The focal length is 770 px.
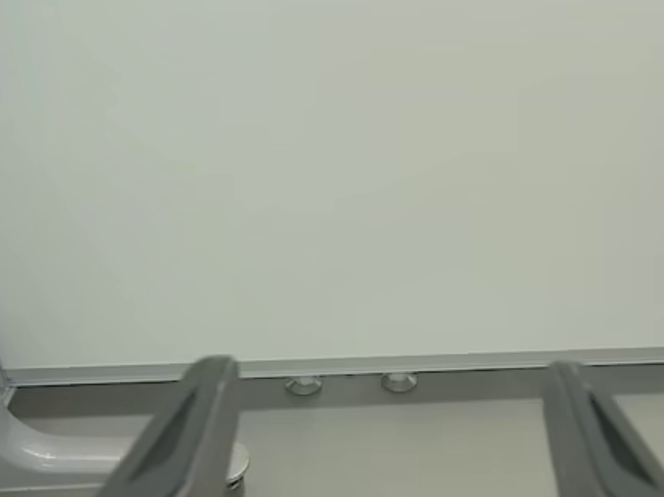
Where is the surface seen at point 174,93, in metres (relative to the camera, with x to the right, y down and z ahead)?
(-0.114, -0.113, 0.586)

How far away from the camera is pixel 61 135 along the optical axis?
0.597 meters

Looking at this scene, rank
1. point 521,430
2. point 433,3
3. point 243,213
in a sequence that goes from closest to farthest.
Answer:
point 433,3 → point 243,213 → point 521,430

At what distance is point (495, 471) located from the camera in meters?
0.703

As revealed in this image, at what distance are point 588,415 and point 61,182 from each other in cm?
57.8

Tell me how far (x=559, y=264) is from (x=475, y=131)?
0.157 meters

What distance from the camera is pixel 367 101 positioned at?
598 mm

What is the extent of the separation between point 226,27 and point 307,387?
386 millimetres

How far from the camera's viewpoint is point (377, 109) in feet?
1.972

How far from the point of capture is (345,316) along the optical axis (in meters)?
0.701

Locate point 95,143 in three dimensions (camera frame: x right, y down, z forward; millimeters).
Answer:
(-177, -78, 601)

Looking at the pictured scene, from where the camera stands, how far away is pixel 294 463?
2.341 feet

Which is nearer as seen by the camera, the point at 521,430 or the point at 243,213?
the point at 243,213

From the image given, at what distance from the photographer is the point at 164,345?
70.4 centimetres

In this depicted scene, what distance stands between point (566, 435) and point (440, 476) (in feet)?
2.087

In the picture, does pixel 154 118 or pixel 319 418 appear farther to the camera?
pixel 319 418

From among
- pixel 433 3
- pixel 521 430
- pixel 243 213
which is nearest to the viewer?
pixel 433 3

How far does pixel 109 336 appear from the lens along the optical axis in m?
0.695

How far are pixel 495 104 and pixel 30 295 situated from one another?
1.374 ft

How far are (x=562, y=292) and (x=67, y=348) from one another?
0.457 meters

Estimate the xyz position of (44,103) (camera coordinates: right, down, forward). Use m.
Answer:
(-0.208, -0.105, 0.584)

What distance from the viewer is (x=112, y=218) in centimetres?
63.4

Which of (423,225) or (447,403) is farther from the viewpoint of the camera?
(447,403)
